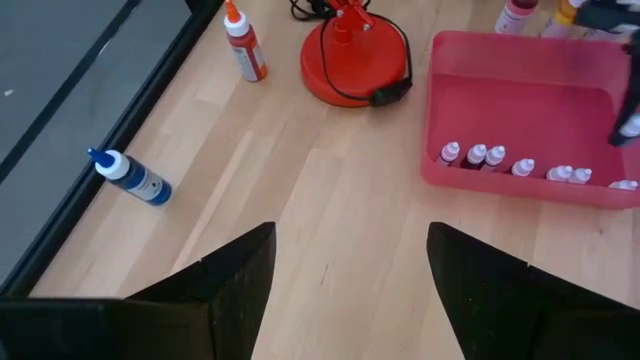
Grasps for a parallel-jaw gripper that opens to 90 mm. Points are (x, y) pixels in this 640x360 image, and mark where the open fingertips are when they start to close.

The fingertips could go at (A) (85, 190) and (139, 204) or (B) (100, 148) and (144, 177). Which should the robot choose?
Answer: B

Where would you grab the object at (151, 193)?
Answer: [[105, 186], [129, 149]]

